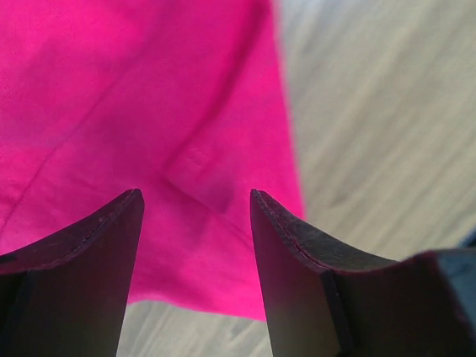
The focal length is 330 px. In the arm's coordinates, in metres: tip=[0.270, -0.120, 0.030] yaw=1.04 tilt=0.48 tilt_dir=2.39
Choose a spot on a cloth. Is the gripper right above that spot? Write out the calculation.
Cloth: pixel (102, 75)
Going straight down, the gripper lands at: (192, 175)
Gap right in the picture ≈ -0.037 m
Gap up in the picture ≈ 0.051 m
Picture right, in the arm's axes = (cos(yaw), sin(yaw)) = (cos(1.04), sin(1.04)) = (0.506, 0.862)
Picture up, in the arm's axes = (-sin(yaw), cos(yaw)) = (-0.862, 0.506)
Move = gap right * picture right + gap up * picture up = -0.037 * (0.506, 0.862) + 0.051 * (-0.862, 0.506) = (-0.063, -0.006) m
Goal = tip + move = (0.270, -0.120) + (-0.063, -0.006) = (0.207, -0.126) m
Distance to move = sqrt((-0.063)^2 + (-0.006)^2) = 0.063 m
Lined up (within 0.02 m)? 0.063 >= 0.02, so no
